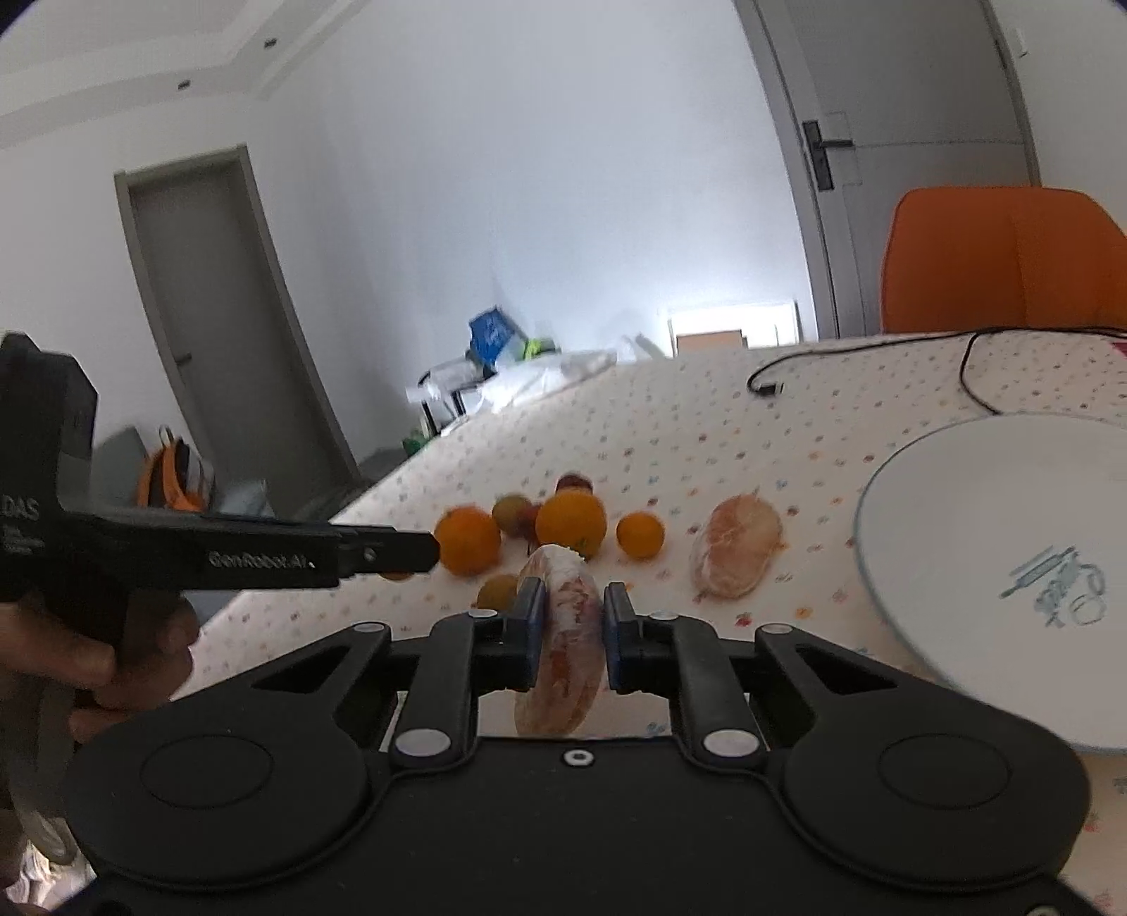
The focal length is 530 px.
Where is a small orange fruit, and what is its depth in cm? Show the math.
Location: (639, 533)
Opposite edges: (616, 535), (664, 535)
Span in pixels = 664 - 616 = 48 px
Actual span: about 2.5 cm
Depth = focal length * actual span / span in pixels = 530 * 2.5 / 48 = 27.6 cm
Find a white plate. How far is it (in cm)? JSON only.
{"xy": [992, 529], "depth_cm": 18.5}
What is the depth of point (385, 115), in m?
1.815
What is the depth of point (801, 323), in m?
1.613
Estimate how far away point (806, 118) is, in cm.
125.6
